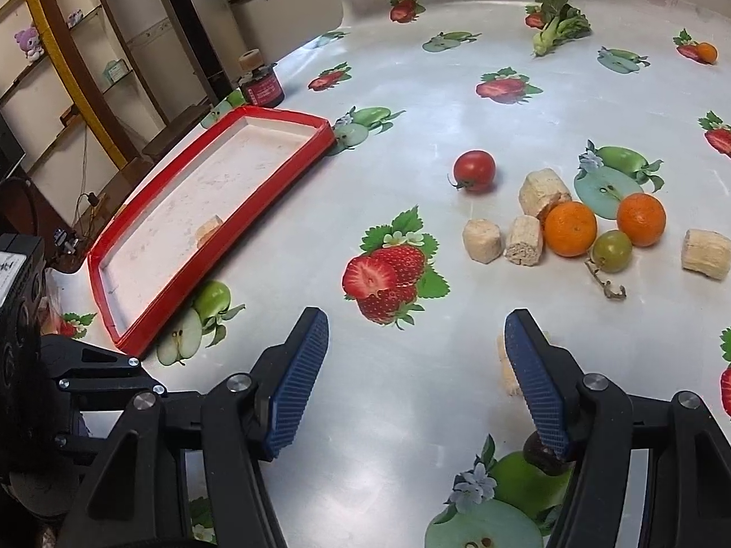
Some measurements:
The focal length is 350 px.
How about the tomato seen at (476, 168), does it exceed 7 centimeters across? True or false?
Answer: false
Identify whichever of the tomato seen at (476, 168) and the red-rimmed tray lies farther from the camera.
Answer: red-rimmed tray
